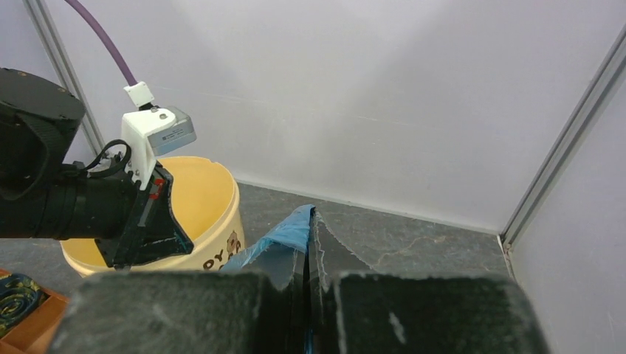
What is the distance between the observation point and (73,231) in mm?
254

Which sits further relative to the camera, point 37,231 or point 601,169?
point 601,169

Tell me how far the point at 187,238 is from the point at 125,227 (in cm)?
9.3

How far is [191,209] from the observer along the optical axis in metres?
0.559

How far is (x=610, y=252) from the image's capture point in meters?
0.467

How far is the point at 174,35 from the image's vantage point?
717mm

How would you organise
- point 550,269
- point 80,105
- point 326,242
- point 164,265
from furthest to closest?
point 550,269
point 164,265
point 80,105
point 326,242

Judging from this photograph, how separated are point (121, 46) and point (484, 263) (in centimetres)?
98.2

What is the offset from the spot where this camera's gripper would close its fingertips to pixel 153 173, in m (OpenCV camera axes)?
(-0.138, -0.021, 0.132)

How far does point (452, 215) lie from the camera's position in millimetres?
800

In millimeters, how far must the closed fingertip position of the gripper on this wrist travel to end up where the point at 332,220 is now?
641

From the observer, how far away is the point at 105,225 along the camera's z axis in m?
0.270

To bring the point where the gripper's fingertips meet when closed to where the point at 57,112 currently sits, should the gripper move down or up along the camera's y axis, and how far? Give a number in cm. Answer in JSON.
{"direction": "up", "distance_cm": 6.0}

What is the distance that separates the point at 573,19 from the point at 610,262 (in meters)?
0.386

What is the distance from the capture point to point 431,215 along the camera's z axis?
80.6 cm

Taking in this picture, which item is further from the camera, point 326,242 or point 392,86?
point 392,86

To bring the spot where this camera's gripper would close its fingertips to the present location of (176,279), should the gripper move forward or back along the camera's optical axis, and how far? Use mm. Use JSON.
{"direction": "back", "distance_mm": 116}

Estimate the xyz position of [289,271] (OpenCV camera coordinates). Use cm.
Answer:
(-0.5, 2.2, 7.6)

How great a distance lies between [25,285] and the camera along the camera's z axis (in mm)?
553

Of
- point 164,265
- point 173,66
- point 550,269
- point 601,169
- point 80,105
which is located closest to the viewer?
point 80,105

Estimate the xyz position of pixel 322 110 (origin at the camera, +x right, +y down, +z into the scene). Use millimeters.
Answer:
(25, -155, 730)

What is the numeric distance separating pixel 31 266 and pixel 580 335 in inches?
39.58

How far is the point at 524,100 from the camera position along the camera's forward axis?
1.986 feet

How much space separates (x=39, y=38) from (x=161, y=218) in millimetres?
794

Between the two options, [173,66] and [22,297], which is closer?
[22,297]

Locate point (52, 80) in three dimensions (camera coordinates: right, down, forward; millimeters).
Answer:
(-679, -257, 828)

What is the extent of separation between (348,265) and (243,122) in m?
0.766
